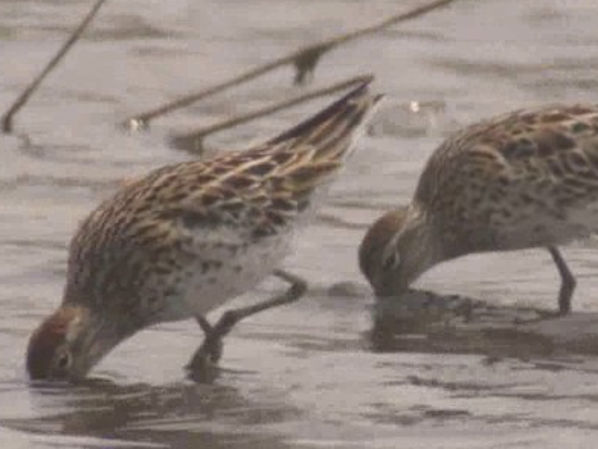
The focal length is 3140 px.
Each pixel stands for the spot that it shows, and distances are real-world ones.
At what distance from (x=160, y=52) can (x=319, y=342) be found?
6325mm

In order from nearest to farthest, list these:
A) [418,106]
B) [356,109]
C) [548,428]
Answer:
[548,428]
[356,109]
[418,106]

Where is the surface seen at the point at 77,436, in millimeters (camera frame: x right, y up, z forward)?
(-769, -732, 10884)

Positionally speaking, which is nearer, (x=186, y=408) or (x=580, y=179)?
(x=186, y=408)

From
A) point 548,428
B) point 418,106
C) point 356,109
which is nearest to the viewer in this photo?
point 548,428

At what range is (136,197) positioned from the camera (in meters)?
12.5

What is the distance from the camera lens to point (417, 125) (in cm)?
1690

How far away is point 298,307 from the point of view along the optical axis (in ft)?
43.6

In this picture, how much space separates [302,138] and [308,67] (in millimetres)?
1522

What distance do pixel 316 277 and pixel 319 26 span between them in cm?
560

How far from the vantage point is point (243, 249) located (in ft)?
40.7

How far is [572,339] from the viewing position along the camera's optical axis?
41.6ft

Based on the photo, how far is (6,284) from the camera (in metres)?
13.5

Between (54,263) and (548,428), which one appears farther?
(54,263)

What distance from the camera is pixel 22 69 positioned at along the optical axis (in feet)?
60.3

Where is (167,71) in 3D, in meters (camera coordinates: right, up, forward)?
(-0.77, 0.90, 18.35)

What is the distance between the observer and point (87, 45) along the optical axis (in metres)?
18.9

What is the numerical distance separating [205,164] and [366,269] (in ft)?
4.78

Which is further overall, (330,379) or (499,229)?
(499,229)

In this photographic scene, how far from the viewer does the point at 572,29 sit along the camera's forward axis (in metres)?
19.2

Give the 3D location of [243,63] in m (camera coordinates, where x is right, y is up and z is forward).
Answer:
(-0.33, 0.95, 18.47)

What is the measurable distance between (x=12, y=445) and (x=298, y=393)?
1332 mm

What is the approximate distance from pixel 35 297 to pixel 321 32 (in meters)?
6.00
